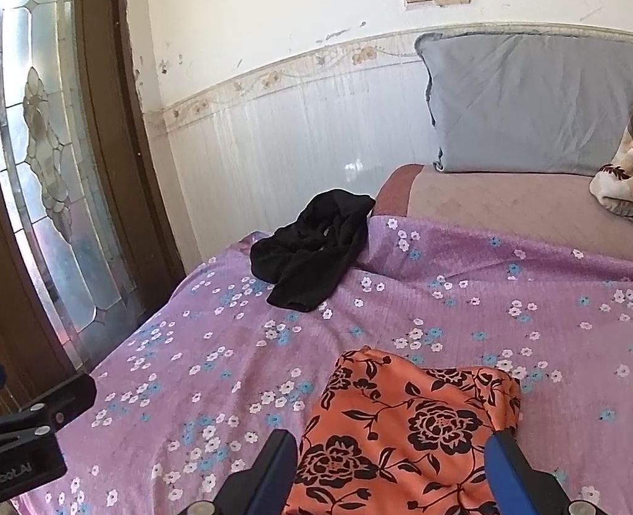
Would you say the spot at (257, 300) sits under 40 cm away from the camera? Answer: No
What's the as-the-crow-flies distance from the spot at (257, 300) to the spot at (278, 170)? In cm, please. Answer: 54.1 cm
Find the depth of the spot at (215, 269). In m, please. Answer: 1.043 m
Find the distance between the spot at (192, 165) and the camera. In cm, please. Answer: 136.3 cm
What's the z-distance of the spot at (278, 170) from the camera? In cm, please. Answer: 121.8 cm
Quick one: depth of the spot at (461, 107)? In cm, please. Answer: 79.8 cm
